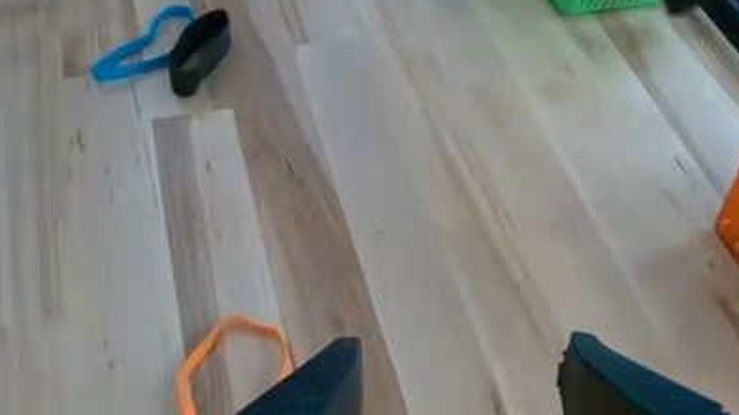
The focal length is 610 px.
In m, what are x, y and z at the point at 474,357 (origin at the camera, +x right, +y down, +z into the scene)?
(0.049, 0.070, 0.281)

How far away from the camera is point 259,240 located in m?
0.309

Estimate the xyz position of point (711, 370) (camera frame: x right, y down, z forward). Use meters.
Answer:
(0.169, 0.080, 0.285)

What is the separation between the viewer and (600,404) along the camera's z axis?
0.082 metres

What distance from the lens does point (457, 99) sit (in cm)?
38.2

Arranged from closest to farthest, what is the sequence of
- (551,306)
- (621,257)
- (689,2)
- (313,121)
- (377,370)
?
1. (689,2)
2. (377,370)
3. (551,306)
4. (621,257)
5. (313,121)

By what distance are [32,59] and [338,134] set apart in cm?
18.0

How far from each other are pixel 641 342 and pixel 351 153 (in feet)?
0.601

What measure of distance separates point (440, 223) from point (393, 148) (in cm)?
5.7

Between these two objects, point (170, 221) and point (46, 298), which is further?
point (170, 221)

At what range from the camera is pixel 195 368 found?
10.51 inches

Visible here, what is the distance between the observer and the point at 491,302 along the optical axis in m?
0.299

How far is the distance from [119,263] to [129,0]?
19.5 cm

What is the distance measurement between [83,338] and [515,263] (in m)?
0.207

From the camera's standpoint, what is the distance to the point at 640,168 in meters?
0.361

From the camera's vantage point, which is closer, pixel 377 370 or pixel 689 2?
pixel 689 2

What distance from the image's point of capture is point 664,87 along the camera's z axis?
40.7 cm

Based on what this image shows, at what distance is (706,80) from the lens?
41.6cm

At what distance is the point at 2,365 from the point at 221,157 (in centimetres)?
14.2

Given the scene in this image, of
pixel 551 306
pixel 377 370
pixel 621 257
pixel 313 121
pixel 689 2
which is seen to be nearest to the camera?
pixel 689 2

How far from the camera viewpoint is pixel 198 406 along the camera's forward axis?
0.845ft

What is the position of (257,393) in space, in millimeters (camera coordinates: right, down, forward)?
(-48, 80, 263)
